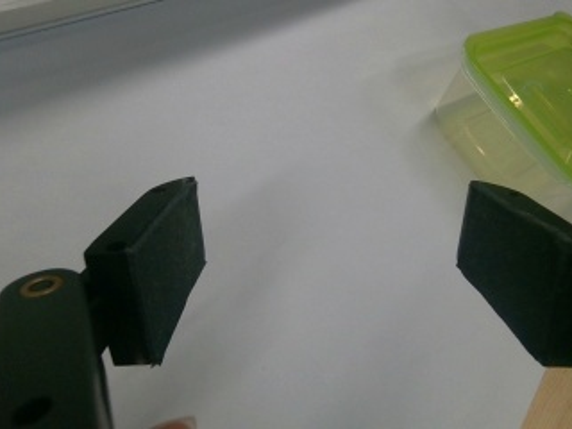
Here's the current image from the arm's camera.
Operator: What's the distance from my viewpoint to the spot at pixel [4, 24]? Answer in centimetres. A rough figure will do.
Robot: The depth is 18 centimetres.
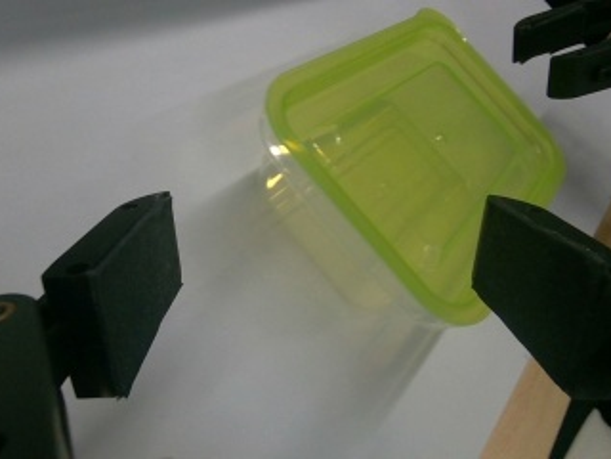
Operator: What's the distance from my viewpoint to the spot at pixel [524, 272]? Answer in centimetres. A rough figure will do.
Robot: The depth is 9 centimetres.
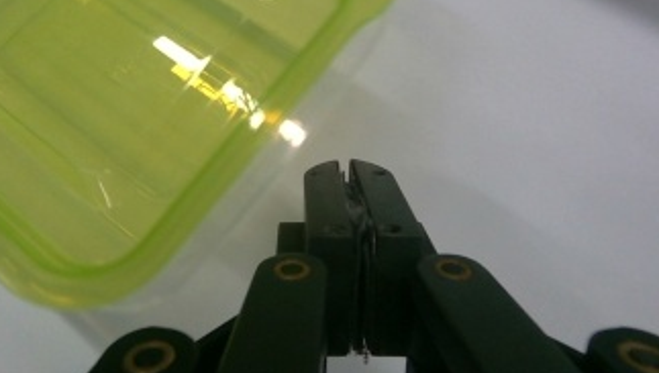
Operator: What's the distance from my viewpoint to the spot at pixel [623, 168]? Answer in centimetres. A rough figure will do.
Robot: The depth is 14 centimetres.
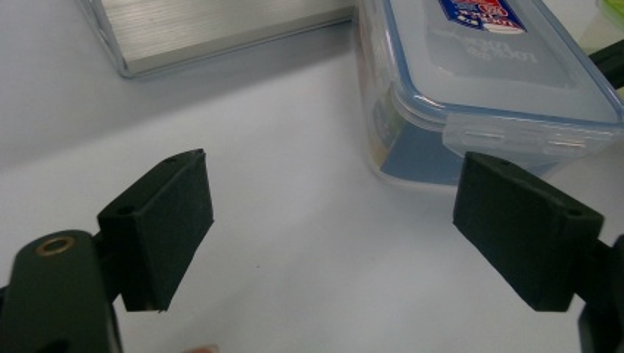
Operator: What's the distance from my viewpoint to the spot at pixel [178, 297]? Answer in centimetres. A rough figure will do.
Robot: The depth is 14 centimetres.
